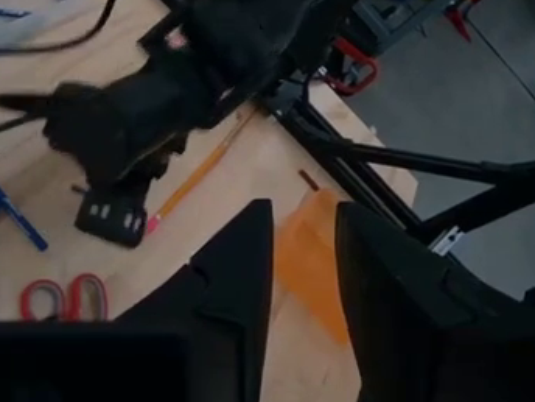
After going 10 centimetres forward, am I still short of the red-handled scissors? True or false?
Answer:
True
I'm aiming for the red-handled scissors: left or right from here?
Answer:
Left
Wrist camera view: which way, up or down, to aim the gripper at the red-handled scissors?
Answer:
Down
